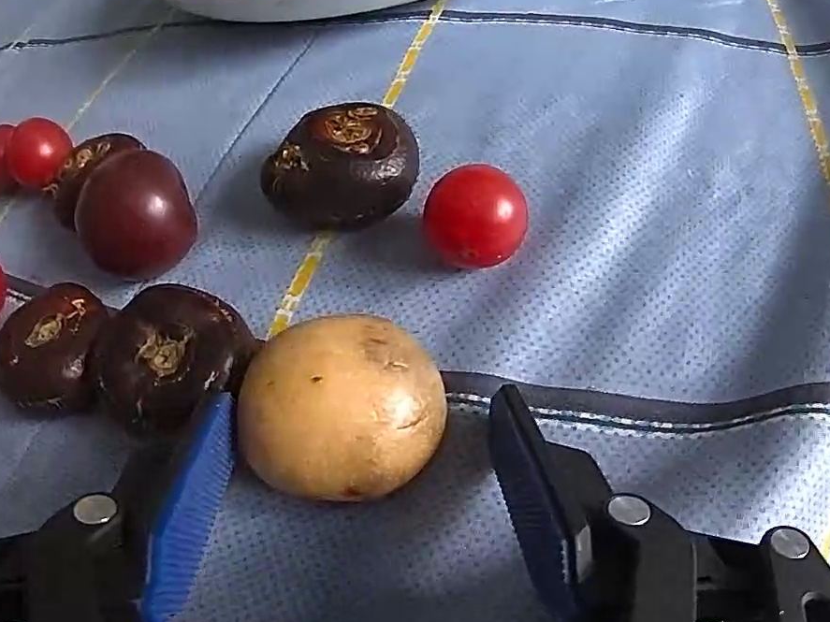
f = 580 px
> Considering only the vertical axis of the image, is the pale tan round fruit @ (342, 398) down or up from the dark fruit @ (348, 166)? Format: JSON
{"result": "down"}
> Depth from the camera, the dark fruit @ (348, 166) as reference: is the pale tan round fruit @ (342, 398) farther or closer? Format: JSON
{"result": "closer"}
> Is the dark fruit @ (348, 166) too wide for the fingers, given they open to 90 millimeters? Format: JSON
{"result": false}
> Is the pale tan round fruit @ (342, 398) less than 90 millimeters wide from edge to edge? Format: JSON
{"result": true}
